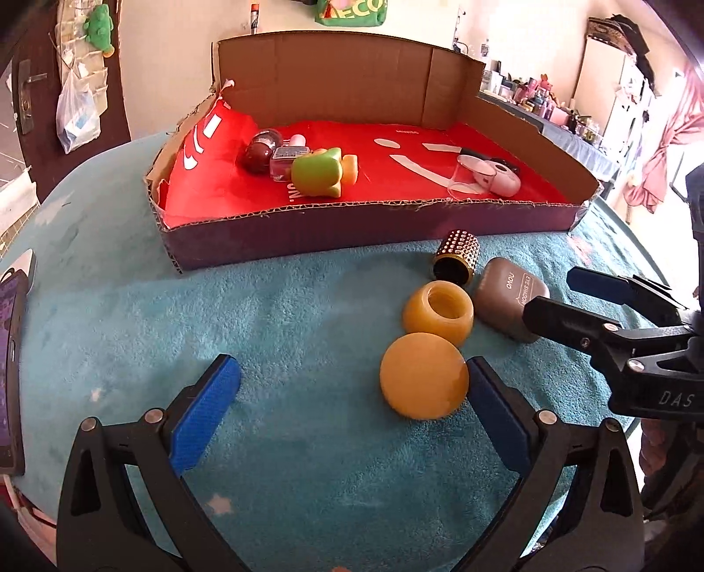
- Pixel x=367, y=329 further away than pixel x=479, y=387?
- yes
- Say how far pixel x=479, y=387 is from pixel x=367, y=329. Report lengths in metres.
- 0.060 m
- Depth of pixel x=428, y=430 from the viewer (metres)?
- 0.097 m
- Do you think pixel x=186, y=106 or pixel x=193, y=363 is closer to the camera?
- pixel x=193, y=363
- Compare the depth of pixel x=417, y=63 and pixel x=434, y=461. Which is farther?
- pixel x=417, y=63
